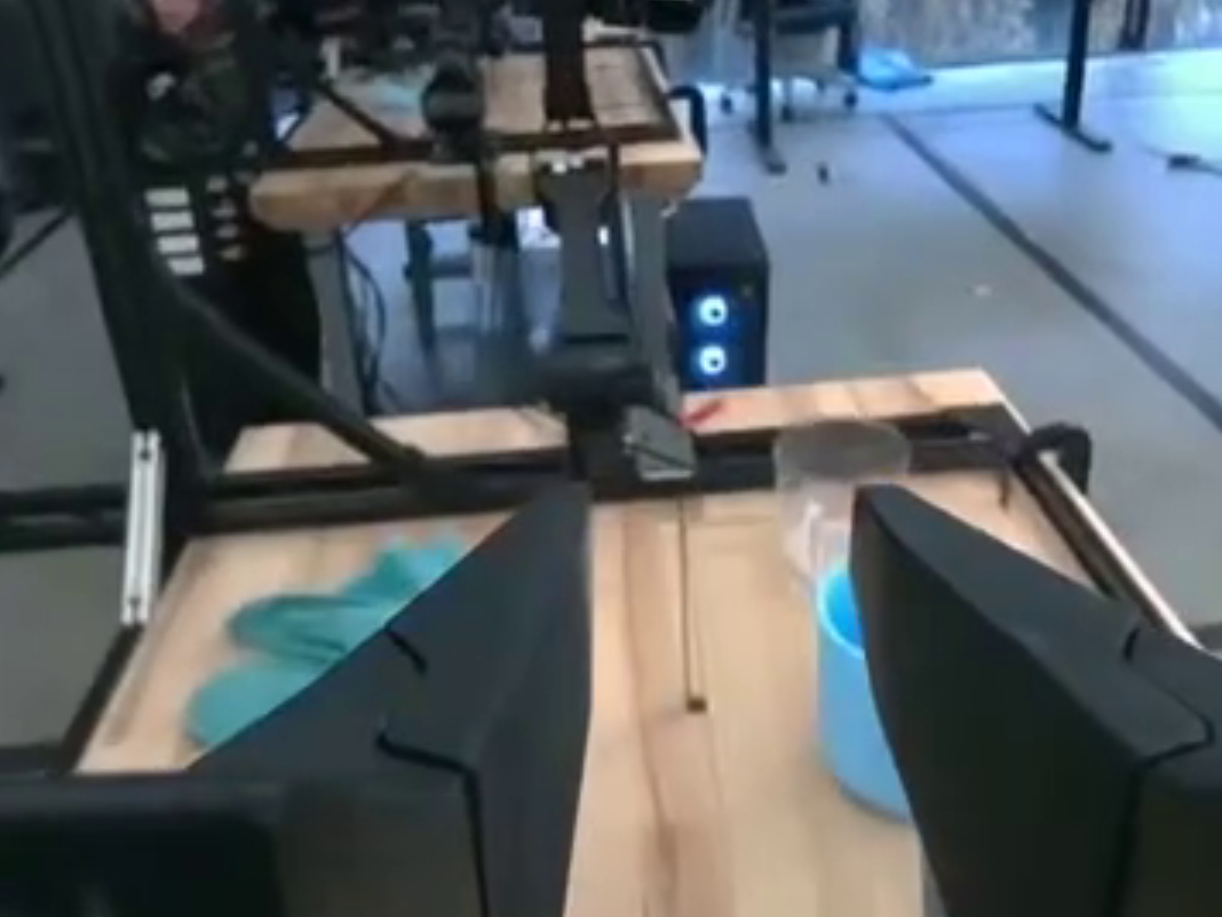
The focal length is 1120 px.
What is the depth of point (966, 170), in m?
4.398
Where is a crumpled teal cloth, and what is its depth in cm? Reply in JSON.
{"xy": [324, 626], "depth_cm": 79.5}
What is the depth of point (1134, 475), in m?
2.504
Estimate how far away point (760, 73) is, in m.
4.444
